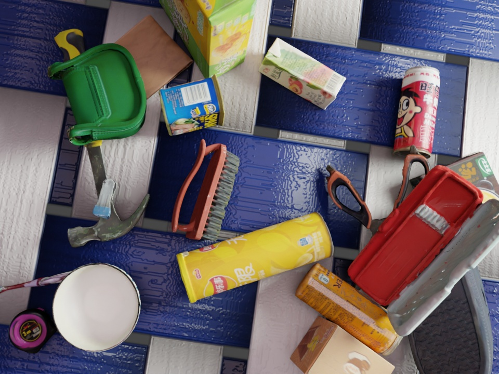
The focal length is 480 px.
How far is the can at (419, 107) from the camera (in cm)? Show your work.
Edge pixels: (422, 66), (412, 151)
Real span parallel to the image plane ≈ 13.0 cm
Apparent span = √((422 - 412)² + (151 - 66)²) = 86 px
Depth = focal length × real span / apparent span = 480 × 13.0 / 86 = 72.6 cm
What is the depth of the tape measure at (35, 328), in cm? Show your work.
Edge pixels: (46, 311), (15, 347)
Real span parallel to the image plane ≈ 6.6 cm
Apparent span = √((46 - 15)² + (347 - 311)²) = 48 px
Depth = focal length × real span / apparent span = 480 × 6.6 / 48 = 66.0 cm
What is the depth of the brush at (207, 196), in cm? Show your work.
Edge pixels: (219, 143), (190, 239)
Real span parallel to the image plane ≈ 14.5 cm
Apparent span = √((219 - 190)² + (239 - 143)²) = 100 px
Depth = focal length × real span / apparent span = 480 × 14.5 / 100 = 69.6 cm
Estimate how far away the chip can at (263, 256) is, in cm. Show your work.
Edge pixels: (181, 279), (329, 230)
Real span parallel to the image plane ≈ 22.1 cm
Apparent span = √((329 - 181)² + (279 - 230)²) = 156 px
Depth = focal length × real span / apparent span = 480 × 22.1 / 156 = 68.0 cm
